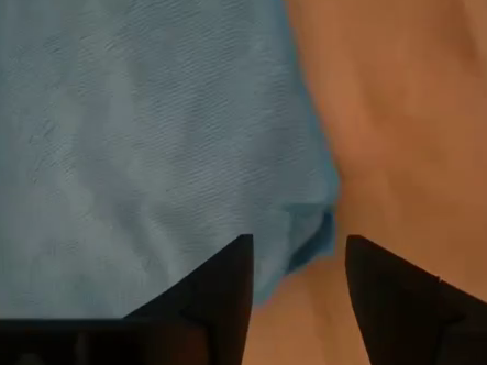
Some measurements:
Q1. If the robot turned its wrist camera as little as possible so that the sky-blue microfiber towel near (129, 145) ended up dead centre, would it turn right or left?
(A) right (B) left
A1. (B) left

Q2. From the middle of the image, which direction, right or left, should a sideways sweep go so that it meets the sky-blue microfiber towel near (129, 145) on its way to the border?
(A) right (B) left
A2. (B) left

